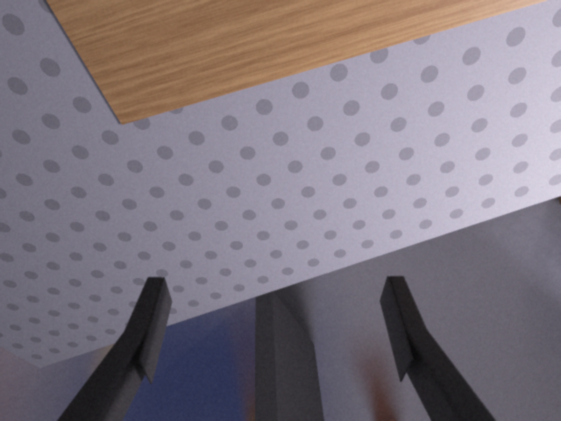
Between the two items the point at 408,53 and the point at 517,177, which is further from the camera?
the point at 517,177

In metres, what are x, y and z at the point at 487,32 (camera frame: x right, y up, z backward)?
(0.247, 0.212, -0.442)

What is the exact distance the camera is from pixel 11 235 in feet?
1.994

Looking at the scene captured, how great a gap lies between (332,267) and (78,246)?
0.449 meters

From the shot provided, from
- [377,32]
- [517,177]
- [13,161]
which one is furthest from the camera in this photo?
[517,177]

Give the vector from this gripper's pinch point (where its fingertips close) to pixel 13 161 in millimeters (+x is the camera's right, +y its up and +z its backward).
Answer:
(-373, 98, -380)

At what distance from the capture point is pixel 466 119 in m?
0.514

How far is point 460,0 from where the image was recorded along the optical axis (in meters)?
0.416

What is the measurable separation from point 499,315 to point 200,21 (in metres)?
2.101

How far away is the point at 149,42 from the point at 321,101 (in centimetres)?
21.9

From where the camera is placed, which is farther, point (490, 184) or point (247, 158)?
point (490, 184)

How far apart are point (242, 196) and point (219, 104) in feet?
0.503

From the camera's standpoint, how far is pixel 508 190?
60.0cm

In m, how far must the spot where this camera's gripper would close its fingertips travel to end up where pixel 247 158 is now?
0.412

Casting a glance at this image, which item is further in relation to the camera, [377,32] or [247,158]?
[247,158]

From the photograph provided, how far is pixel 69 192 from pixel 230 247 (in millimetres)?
265

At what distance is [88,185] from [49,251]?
17.4 centimetres

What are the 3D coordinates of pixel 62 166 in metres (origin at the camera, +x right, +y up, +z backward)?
(-0.311, 0.063, -0.530)

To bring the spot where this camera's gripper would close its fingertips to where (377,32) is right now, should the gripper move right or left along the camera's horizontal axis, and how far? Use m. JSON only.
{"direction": "right", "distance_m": 0.115}

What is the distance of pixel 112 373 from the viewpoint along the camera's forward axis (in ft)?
0.354

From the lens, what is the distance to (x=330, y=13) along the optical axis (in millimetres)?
418

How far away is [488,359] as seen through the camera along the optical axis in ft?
7.329

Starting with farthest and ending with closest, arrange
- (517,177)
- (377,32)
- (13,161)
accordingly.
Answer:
(517,177) > (13,161) > (377,32)

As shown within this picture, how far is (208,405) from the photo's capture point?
2448 millimetres

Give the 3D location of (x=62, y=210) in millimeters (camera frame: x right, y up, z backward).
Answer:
(-340, 1, -580)

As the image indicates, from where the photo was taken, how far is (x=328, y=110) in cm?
49.6
